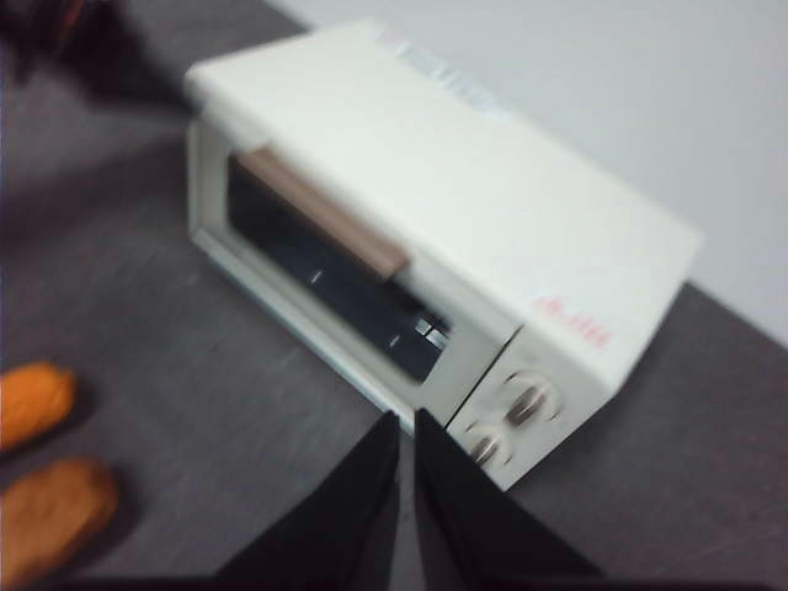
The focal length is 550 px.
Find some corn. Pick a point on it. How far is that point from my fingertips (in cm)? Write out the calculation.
Where the fingertips would meet: at (408, 427), depth ≈ 12.3 cm
Corn: at (31, 399), depth ≈ 37.9 cm
Ahead = object depth − fingertip depth = 37.9 − 12.3 = 25.6 cm
Right of the fingertips ≈ -25.4 cm
Down from the fingertips ≈ 4.2 cm
Distance = √(ahead² + right² + down²) = √(25.6² + (-25.4)² + 4.2²) = 36.3 cm
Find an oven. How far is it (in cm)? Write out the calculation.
Location: (468, 172)
Opposite edges: (195, 99), (626, 376)
Apparent size = √((626 − 195)² + (376 − 99)²) = 512 px
Actual size ≈ 35.2 cm
Depth = focal length × actual size ÷ apparent size = 550 × 35.2 ÷ 512 = 37.8 cm
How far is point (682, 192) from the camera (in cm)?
69.2
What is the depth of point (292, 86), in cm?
42.0
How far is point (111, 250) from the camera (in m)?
0.520
